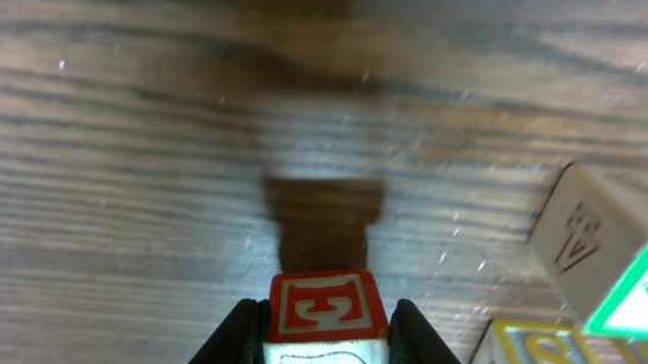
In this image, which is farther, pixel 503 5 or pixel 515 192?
pixel 515 192

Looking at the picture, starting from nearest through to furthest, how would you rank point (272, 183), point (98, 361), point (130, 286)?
point (272, 183)
point (130, 286)
point (98, 361)

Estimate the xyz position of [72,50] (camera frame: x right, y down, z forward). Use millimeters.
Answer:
(-58, -30, 87)

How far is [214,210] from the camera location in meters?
0.109

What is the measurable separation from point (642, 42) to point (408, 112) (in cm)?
5.2

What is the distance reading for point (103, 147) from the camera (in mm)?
99

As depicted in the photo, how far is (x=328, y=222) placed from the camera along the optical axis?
4.36 inches

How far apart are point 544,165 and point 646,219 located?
2.6 cm

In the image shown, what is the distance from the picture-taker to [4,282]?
12.4 cm

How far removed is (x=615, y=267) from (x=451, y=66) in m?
0.056

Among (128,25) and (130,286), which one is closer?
(128,25)

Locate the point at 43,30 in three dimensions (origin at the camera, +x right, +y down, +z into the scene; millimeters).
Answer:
(-63, -34, 84)

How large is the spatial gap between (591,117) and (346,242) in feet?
0.232

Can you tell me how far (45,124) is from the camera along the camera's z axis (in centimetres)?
9.6

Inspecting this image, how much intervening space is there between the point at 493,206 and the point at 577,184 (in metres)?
0.021

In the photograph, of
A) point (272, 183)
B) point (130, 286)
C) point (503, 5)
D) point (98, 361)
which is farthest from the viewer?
point (98, 361)

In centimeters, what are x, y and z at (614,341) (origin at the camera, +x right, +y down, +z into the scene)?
(8.8, 4.9, 11.7)

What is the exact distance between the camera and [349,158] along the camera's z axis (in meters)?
0.100

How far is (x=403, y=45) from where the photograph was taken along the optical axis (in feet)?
0.282

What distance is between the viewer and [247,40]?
0.086m

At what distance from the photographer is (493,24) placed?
3.30 inches

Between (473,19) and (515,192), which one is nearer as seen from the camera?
(473,19)

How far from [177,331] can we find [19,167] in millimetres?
74
